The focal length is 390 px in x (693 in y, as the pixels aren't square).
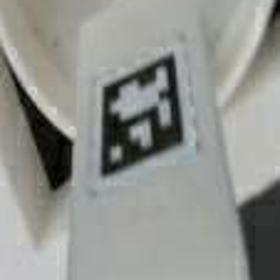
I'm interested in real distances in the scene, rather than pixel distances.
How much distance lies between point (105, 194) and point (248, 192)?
71 millimetres

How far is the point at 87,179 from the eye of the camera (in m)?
0.093

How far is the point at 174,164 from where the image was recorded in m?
0.088

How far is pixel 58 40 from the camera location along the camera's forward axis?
155 mm

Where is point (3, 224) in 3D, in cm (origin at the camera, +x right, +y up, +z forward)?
(-5.3, -1.8, 14.9)

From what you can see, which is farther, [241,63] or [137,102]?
[241,63]

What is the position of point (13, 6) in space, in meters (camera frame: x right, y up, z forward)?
(-0.047, 0.028, 0.143)

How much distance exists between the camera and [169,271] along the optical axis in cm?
7.6

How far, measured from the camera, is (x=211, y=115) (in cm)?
9.1

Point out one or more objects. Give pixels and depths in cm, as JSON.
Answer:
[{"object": "tagged leg", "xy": [147, 162], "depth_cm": 9.1}]

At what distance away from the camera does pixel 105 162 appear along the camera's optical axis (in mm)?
95

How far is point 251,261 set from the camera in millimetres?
183

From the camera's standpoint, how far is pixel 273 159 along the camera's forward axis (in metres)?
0.140

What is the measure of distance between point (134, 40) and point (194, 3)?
0.058 ft

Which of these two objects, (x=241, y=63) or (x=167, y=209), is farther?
(x=241, y=63)

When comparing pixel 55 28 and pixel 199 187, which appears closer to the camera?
pixel 199 187

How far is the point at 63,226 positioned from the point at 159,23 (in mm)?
67
